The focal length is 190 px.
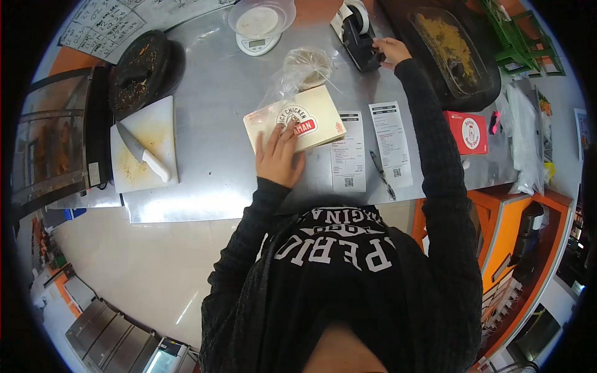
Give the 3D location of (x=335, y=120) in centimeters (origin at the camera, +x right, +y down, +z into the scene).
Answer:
(6.0, -13.7, 34.5)

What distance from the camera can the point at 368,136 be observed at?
41.7 cm

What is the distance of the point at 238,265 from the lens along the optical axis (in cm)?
31.2

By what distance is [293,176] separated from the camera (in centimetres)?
35.4

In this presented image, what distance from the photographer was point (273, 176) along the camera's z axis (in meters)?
0.336

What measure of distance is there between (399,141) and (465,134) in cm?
19.7

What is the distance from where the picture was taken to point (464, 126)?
1.116ft

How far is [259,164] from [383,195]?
0.302 meters

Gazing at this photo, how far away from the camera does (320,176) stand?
0.437 meters

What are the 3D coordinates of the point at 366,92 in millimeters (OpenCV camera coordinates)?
(170, -273, 453)

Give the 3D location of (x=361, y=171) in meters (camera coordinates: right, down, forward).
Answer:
(0.133, -0.047, 0.432)

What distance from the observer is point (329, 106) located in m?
0.342

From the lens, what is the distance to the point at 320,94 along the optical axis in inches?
13.38

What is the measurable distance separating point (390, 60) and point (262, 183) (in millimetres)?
342

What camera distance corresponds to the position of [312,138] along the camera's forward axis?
1.148 feet
